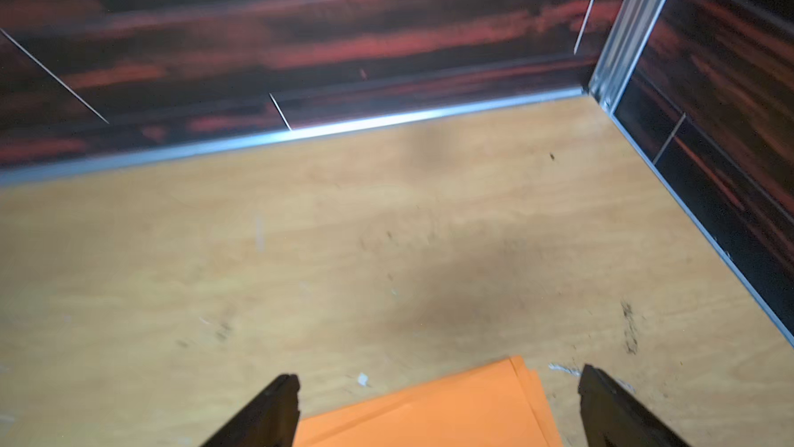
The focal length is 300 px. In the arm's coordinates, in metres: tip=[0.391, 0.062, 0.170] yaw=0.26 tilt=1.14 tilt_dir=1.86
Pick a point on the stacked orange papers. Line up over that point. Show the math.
Stacked orange papers: at (429, 434)
Where the gripper would land: (443, 438)
Offset right in the picture: about -0.011 m
Offset up in the picture: about 0.003 m
Picture right, in the arm's axes = (cos(yaw), sin(yaw)) = (cos(0.26), sin(0.26)) = (0.966, 0.257)
Picture up, in the arm's axes = (-sin(yaw), cos(yaw)) = (-0.257, 0.966)
Move = offset right * picture right + offset up * picture up = -0.011 * (0.966, 0.257) + 0.003 * (-0.257, 0.966) = (-0.011, 0.000) m
New position = tip + move = (0.391, 0.062) + (-0.011, 0.000) = (0.380, 0.062) m
Distance to move = sqrt((-0.011)^2 + 0.000^2) = 0.011 m
Lined up already (within 0.02 m)? 0.011 < 0.02, so yes
